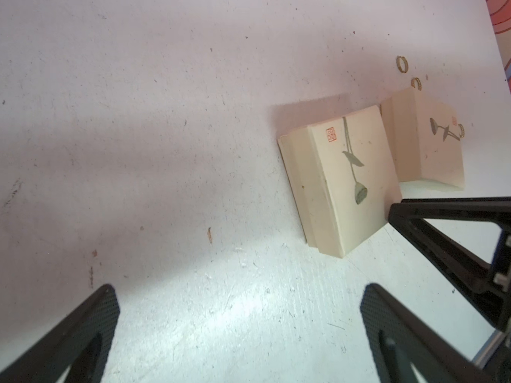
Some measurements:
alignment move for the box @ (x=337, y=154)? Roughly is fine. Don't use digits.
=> Right by sixty-nine millimetres, up by nine millimetres.
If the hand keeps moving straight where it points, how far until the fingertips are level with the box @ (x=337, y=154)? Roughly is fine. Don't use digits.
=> Ninety-seven millimetres.
